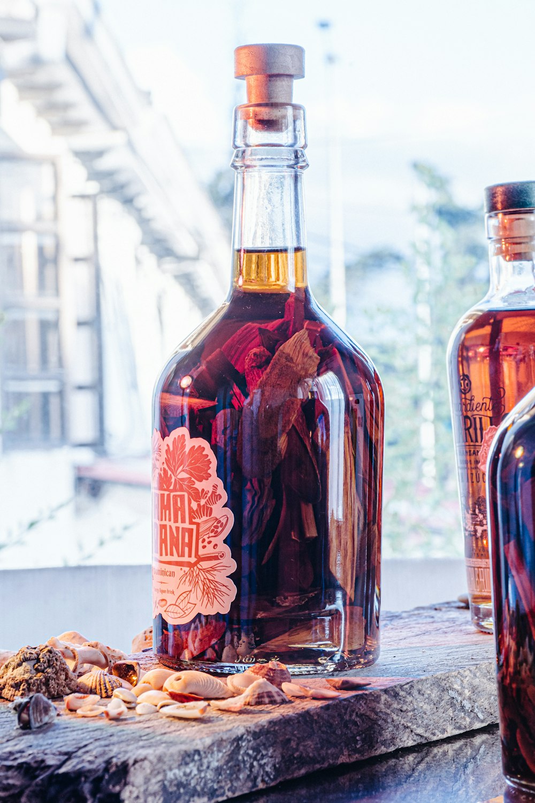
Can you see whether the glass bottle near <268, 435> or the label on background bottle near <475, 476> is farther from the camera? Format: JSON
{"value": "label on background bottle"}
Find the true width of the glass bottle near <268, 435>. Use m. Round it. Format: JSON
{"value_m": 0.10}
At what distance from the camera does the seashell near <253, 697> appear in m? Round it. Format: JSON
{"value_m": 0.60}
